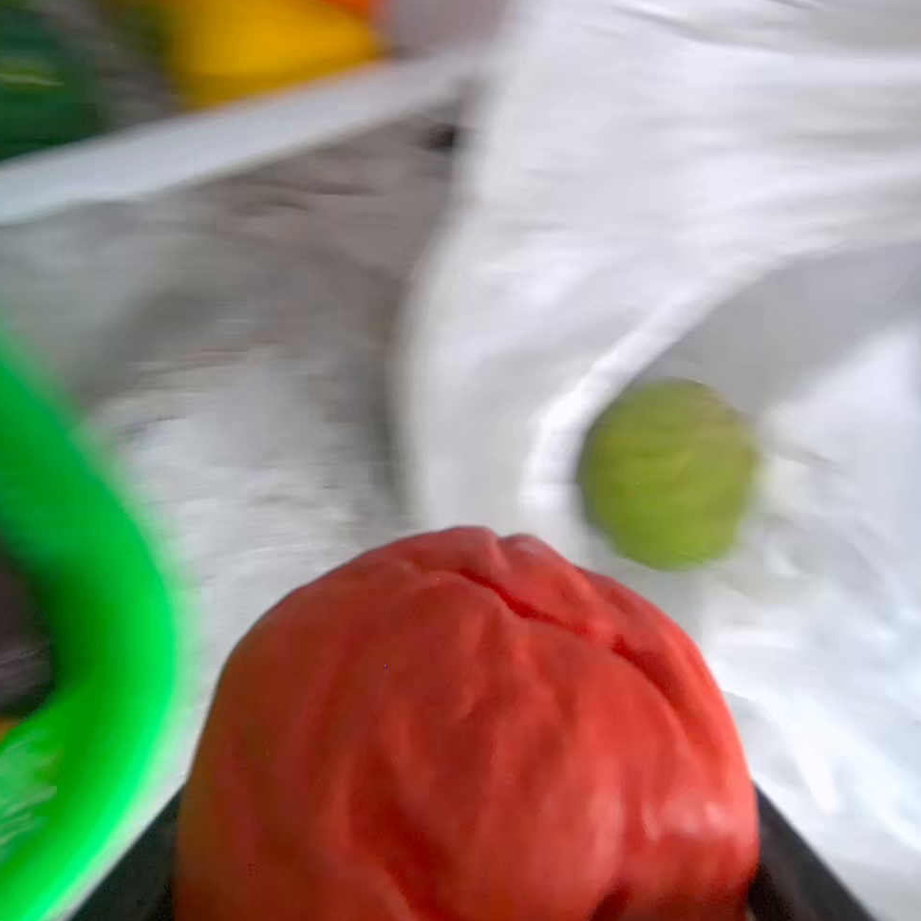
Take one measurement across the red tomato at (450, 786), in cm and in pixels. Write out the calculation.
Real size ≈ 6.3 cm
Opposite edges: (187, 786), (752, 786)
Size in pixels = 752 − 187 = 565 px
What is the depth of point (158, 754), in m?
0.180
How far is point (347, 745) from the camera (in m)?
0.064
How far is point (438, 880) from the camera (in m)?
0.058
